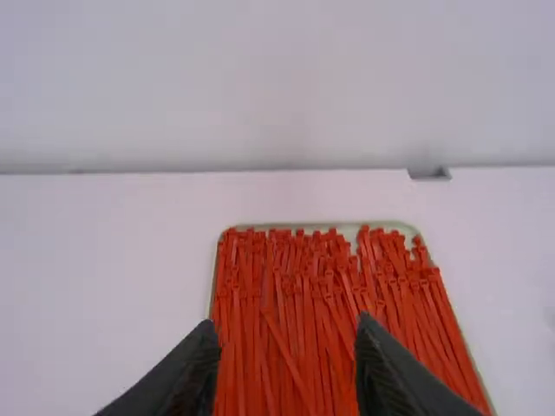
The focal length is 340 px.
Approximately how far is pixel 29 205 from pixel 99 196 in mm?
93

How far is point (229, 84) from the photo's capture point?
468 mm

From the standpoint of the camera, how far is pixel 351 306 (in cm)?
35.6

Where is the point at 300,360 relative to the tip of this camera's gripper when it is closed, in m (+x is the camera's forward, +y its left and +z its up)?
(0.223, -0.014, -0.107)

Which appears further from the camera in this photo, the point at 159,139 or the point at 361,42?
the point at 159,139

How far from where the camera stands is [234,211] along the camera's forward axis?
0.475 metres

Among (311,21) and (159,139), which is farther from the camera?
(159,139)

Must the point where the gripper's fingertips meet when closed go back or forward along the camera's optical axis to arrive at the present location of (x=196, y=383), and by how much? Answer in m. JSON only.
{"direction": "back", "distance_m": 0.023}

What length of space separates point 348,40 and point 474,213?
29.6 cm

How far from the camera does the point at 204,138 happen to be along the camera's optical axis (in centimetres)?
52.3

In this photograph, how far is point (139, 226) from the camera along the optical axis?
0.450 metres

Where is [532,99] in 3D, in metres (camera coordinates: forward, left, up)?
(0.497, -0.366, 0.166)

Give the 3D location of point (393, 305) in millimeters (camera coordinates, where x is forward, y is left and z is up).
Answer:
(363, -117, -102)

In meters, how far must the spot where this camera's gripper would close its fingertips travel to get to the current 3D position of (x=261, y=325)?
0.265

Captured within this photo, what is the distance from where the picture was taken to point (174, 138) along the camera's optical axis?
0.521m

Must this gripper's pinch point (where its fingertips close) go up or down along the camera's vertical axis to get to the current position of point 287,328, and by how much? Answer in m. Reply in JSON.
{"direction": "down", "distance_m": 0.084}

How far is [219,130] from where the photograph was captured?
1.692ft

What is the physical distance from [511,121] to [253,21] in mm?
416

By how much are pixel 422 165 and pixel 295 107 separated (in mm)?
243

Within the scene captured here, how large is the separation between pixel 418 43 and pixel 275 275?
35.0 cm

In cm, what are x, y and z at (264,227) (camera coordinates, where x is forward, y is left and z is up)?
(44.8, 2.8, -2.1)

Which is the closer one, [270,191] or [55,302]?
[55,302]

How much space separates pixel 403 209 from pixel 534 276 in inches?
6.84

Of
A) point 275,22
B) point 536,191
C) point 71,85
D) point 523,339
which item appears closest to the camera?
point 523,339

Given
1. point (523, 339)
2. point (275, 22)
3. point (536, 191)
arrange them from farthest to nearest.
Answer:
point (536, 191) > point (275, 22) > point (523, 339)

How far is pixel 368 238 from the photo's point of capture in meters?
0.429

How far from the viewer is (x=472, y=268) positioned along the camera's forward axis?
411 millimetres
